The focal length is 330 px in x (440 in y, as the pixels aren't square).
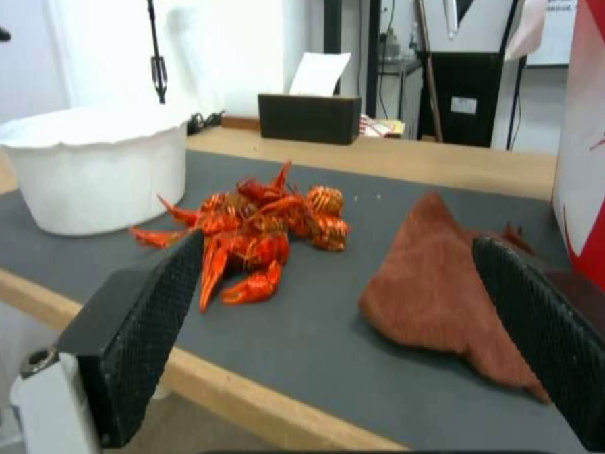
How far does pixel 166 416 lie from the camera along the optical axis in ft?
3.849

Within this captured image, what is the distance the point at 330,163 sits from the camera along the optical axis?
2.093 feet

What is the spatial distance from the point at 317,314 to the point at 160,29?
0.959 metres

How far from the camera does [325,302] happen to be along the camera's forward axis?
0.965 ft

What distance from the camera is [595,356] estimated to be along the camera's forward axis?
0.229ft

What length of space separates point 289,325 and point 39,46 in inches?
49.27

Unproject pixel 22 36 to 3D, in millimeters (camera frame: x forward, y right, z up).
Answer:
(1019, -852, 435)

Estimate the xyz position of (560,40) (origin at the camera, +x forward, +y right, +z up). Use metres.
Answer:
(2.049, 1.634, 0.886)

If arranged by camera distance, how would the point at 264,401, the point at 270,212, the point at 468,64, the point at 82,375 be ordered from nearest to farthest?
the point at 82,375
the point at 264,401
the point at 270,212
the point at 468,64

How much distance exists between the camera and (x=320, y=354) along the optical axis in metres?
0.246

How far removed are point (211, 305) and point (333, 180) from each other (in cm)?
31.3

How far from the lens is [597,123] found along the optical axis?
0.270 metres

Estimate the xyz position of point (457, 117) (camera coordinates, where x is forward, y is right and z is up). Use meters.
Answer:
(2.439, 1.162, 0.614)

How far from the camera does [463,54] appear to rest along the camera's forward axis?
90.67 inches

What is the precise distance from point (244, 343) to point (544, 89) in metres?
2.703

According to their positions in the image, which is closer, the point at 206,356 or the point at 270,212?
the point at 206,356

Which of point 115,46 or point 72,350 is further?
point 115,46

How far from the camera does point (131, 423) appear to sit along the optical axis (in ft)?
0.255

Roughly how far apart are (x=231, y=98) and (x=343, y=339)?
2.638ft

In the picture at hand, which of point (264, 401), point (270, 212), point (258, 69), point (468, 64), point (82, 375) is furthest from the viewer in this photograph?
point (468, 64)

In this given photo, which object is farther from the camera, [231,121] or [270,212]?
[231,121]

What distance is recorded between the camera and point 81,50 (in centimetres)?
113.7

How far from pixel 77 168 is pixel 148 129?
0.205 m
